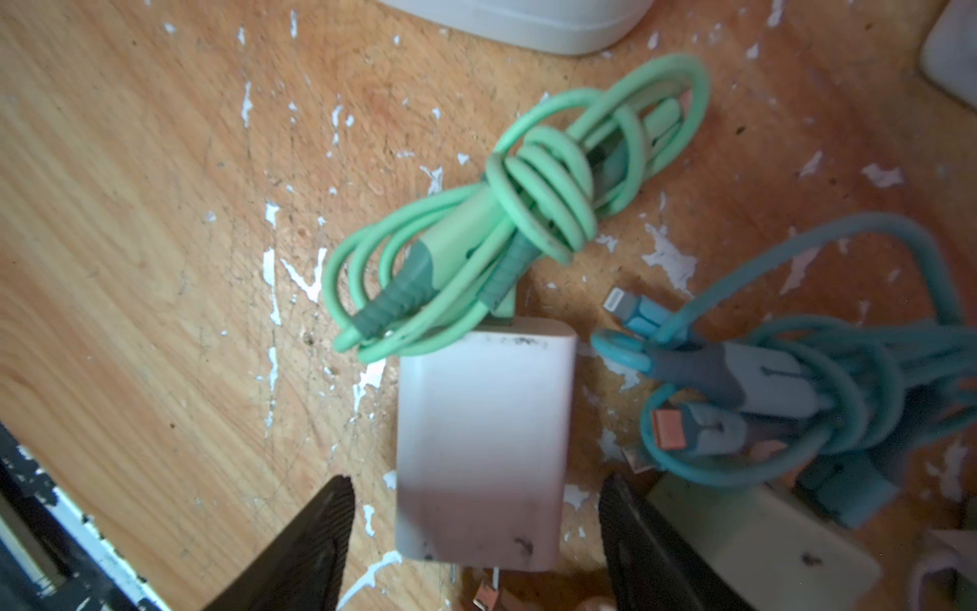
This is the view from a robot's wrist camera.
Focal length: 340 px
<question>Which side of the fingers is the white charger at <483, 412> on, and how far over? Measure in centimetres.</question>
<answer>0.3 cm right</answer>
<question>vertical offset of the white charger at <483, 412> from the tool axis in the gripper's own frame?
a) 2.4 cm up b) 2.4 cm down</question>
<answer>a) 2.4 cm up</answer>
